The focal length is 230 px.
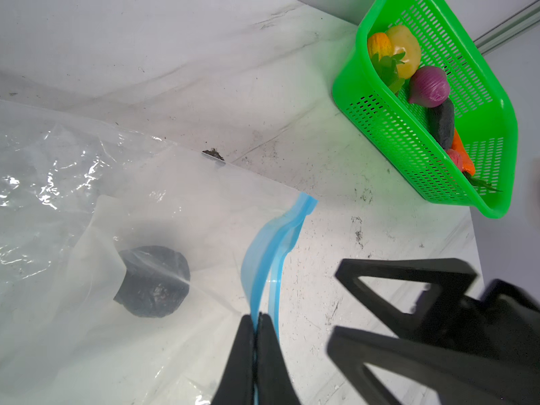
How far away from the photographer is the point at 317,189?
13.76 inches

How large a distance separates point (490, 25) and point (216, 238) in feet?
2.411

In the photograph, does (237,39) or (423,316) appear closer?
(423,316)

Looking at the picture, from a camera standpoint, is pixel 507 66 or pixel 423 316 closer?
pixel 423 316

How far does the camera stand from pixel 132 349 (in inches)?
8.57

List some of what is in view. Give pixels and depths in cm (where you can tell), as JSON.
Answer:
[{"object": "zipper", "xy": [275, 238]}, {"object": "zip-top bag", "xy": [44, 210], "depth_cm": 20.1}]

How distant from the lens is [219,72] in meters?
0.302

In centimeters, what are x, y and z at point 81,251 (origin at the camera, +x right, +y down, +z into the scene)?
(-18.1, 4.4, 20.9)

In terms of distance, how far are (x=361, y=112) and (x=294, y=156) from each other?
0.431ft

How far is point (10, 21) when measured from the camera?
20.8cm

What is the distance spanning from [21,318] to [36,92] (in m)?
0.196

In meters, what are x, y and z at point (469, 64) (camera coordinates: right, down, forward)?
(0.377, -0.245, 0.453)

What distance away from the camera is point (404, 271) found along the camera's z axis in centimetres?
15.5

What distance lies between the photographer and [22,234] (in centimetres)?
19.2

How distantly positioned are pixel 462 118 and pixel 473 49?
129mm

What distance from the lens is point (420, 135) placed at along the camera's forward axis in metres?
0.329

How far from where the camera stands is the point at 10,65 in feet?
0.667

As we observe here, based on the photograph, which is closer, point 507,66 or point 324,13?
point 324,13
